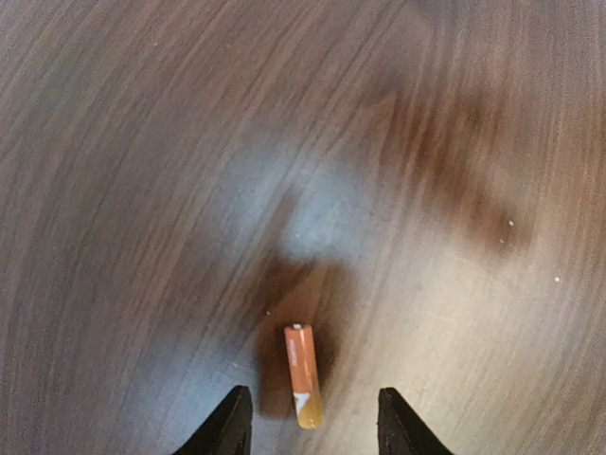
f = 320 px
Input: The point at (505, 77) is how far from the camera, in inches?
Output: about 5.4 in
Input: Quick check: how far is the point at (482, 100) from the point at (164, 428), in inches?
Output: about 8.7 in
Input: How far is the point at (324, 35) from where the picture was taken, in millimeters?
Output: about 133 mm
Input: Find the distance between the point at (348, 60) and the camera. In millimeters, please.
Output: about 133 mm
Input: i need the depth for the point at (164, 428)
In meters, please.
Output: about 0.120 m
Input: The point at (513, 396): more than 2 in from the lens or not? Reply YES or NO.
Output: YES
